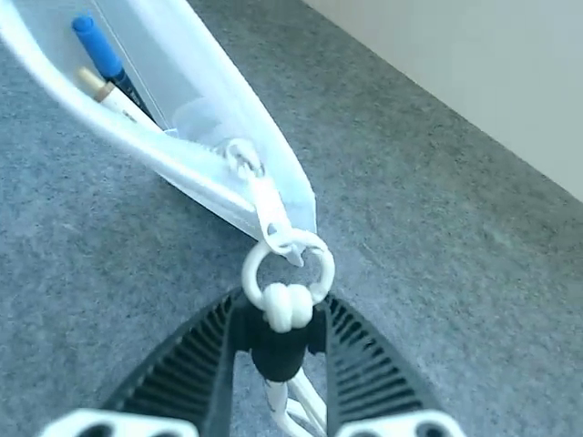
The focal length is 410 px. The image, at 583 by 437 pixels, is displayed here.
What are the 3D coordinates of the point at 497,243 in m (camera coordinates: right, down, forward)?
(0.163, 0.021, 0.346)

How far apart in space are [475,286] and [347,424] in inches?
10.53

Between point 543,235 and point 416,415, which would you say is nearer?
point 416,415

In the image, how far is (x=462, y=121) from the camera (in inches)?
17.64

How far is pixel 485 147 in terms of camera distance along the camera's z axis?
0.426 meters

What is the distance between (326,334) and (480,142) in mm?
390

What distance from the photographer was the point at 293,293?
0.364 feet

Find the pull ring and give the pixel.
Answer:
(287, 264)

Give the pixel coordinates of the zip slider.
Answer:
(239, 157)

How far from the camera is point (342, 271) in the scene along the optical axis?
0.966 feet

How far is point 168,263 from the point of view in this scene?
0.269 m

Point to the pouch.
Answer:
(214, 109)

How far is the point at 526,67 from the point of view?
0.393m

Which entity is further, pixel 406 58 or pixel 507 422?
pixel 406 58

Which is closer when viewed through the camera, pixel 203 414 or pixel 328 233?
pixel 203 414

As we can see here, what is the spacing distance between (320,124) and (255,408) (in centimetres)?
25.9

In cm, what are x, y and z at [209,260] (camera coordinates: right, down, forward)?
(-6.3, 2.8, 27.7)

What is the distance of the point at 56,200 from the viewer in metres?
0.279

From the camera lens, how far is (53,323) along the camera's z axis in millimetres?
232

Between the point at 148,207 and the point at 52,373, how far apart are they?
0.120m
